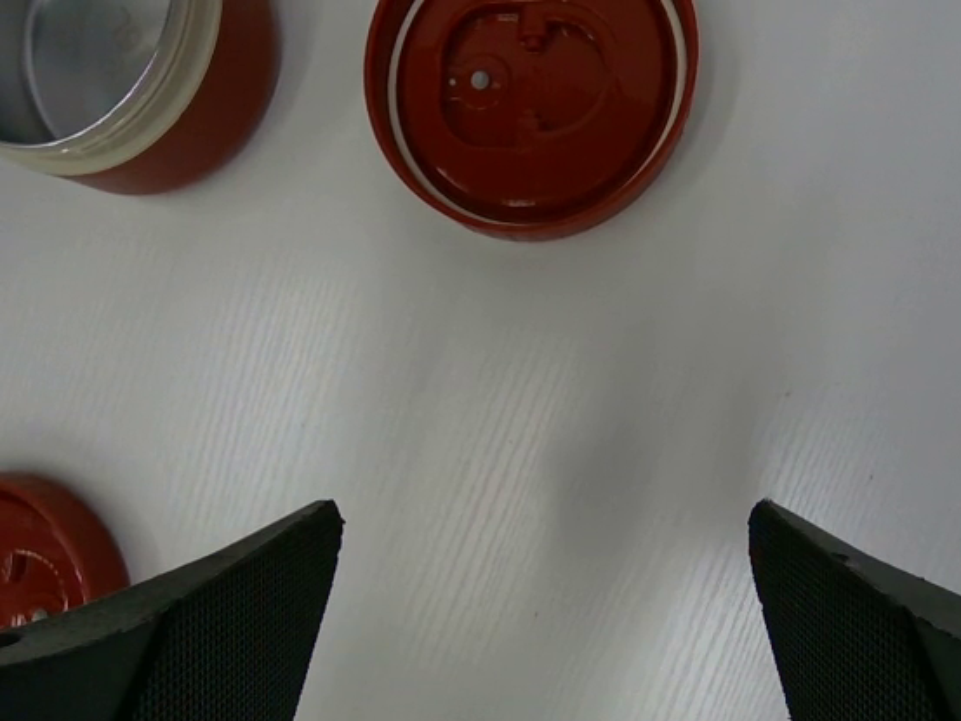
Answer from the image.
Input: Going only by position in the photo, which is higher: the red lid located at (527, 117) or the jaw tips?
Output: the red lid located at (527, 117)
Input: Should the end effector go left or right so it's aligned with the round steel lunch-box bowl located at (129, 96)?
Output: left
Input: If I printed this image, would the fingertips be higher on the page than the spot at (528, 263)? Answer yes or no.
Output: no
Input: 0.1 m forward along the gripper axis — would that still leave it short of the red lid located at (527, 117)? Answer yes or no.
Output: yes
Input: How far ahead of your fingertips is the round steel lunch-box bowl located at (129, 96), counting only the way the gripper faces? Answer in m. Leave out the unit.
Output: 0.142
